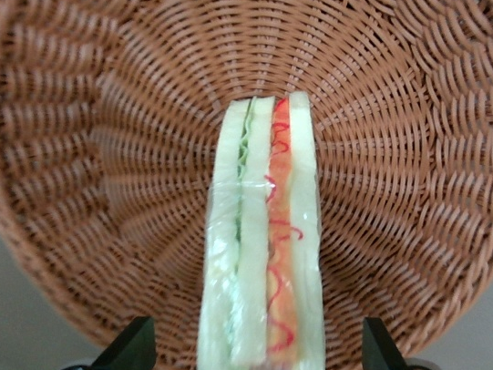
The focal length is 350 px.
Would a gripper entering from the left border of the photo reach the basket at pixel (118,79) sooner than one entering from the right border?
A. yes
B. no
Answer:
A
If this image were displayed normally, would the part of the basket at pixel (118,79) show up on the right or left half?
A. right
B. left
Answer:
B
